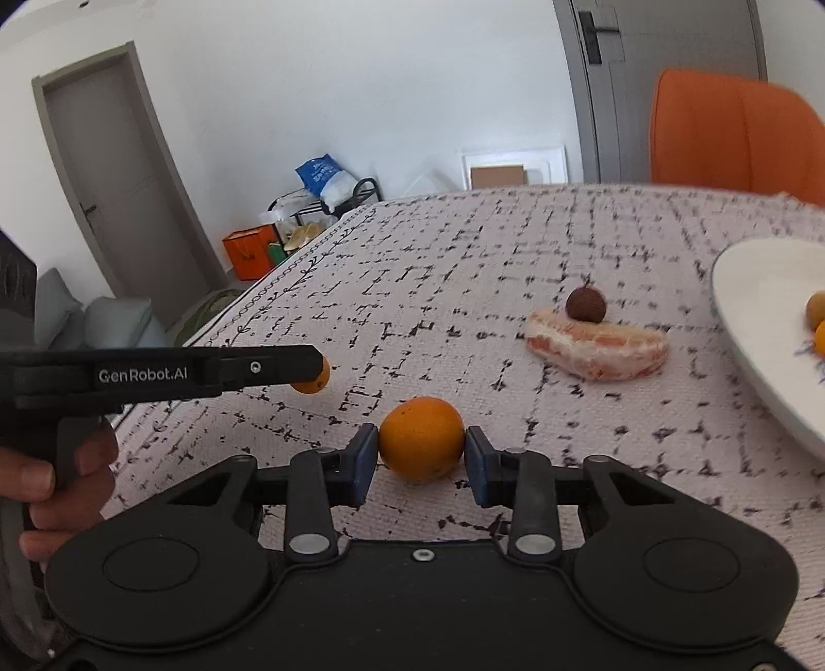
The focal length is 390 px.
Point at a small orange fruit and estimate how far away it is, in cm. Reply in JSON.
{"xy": [422, 434], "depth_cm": 13.1}
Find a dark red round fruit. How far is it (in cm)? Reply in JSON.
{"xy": [586, 304], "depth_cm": 21.6}
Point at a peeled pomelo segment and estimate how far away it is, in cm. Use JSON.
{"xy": [588, 350], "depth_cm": 18.6}
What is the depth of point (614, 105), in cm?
119.7
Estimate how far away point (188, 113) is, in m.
1.885
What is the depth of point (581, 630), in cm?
3.7
